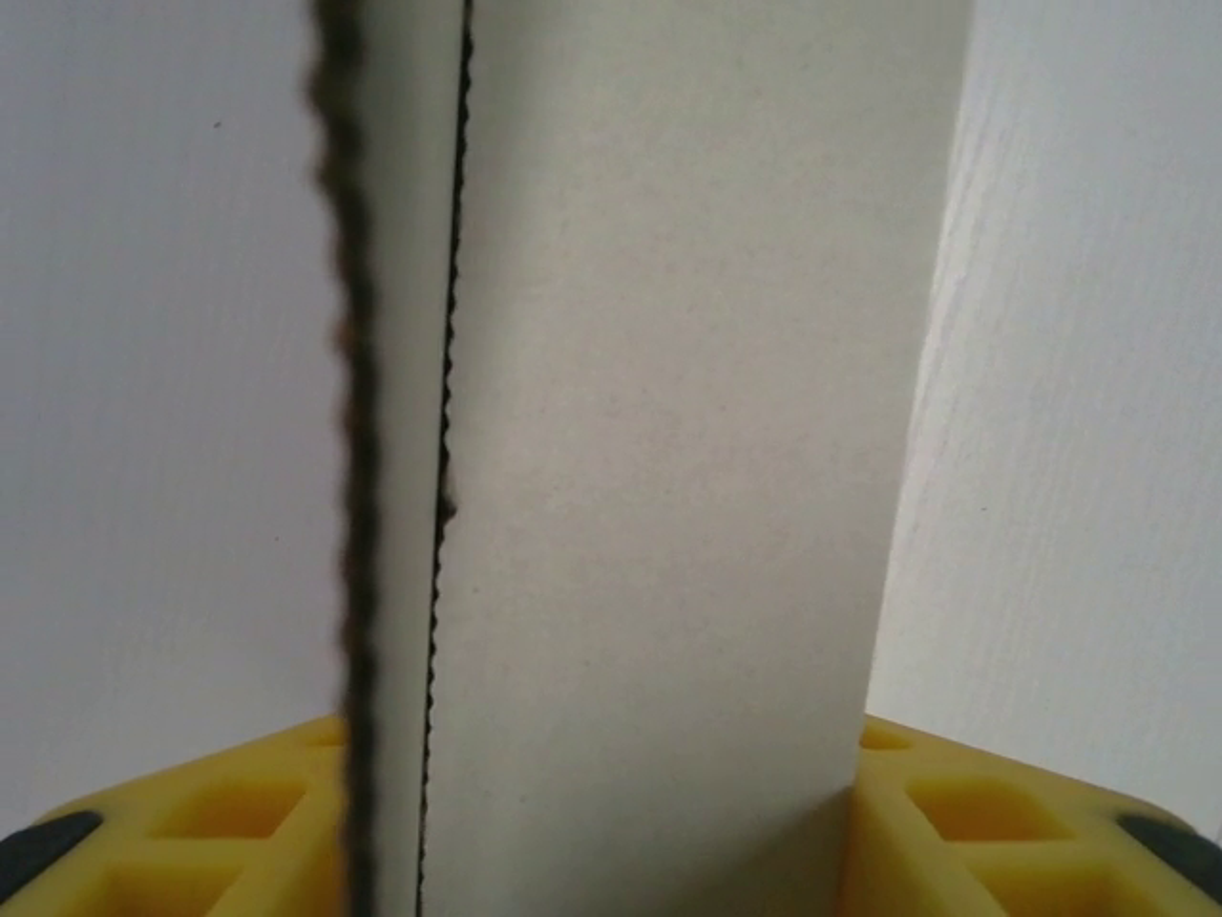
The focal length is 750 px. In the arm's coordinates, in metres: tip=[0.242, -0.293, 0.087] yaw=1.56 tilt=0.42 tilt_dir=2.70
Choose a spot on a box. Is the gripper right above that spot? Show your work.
Box: at (669, 440)
Going straight down, the gripper lands at: (620, 736)
Offset right in the picture ≈ -0.001 m
Offset up in the picture ≈ 0.039 m
Picture right, in the arm's axes = (cos(yaw), sin(yaw)) = (cos(1.56), sin(1.56)) = (0.011, 1.000)
Picture up, in the arm's axes = (-sin(yaw), cos(yaw)) = (-1.000, 0.011)
Move = offset right × picture right + offset up × picture up = -0.001 × (0.011, 1.000) + 0.039 × (-1.000, 0.011) = (-0.039, -0.001) m
Target = tip + move = (0.242, -0.293) + (-0.039, -0.001) = (0.203, -0.294) m
Length of the move = √((-0.039)² + (-0.001)²) = 0.039 m
Lined up (within 0.02 m)? 0.039 ≥ 0.02, so no
